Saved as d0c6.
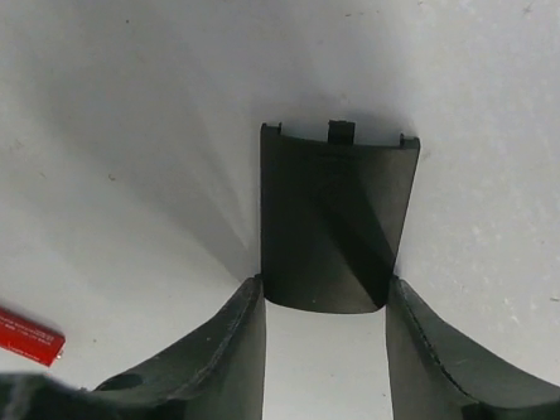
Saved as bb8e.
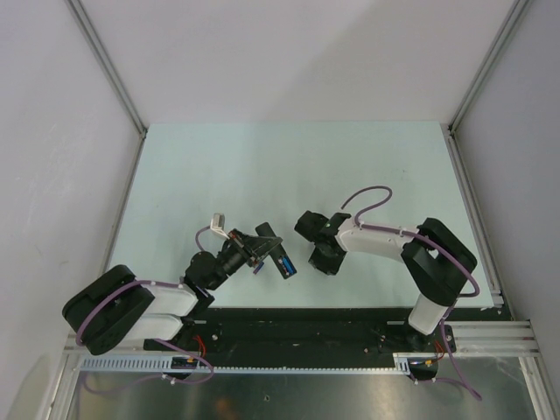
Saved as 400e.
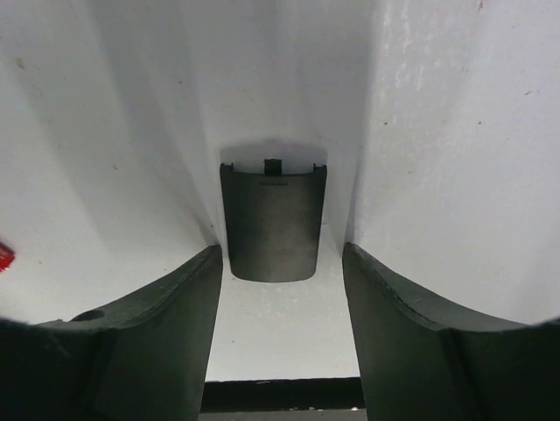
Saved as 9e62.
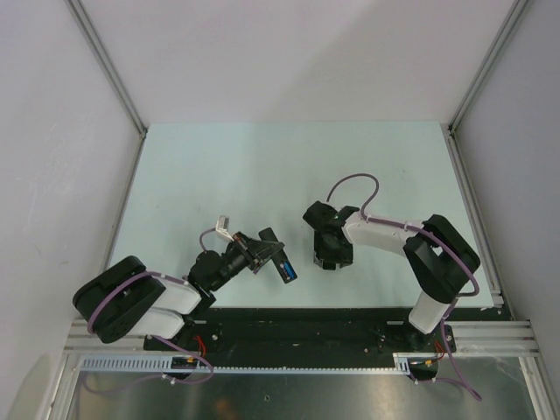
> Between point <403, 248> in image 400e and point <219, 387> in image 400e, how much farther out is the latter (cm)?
The difference in camera distance, point <219, 387> in image 400e minus point <403, 248> in image 400e, is 8.5 cm.
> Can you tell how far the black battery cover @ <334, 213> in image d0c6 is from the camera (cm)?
The distance between the lens and the black battery cover @ <334, 213> in image d0c6 is 12.5 cm.
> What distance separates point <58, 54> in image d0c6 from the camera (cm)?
From the look of it, point <58, 54> in image d0c6 is 11.9 cm from the camera.
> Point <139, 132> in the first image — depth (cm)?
The range from the camera to point <139, 132> in the first image is 12.7 cm.
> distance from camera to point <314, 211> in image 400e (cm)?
The depth at point <314, 211> in image 400e is 13.3 cm.
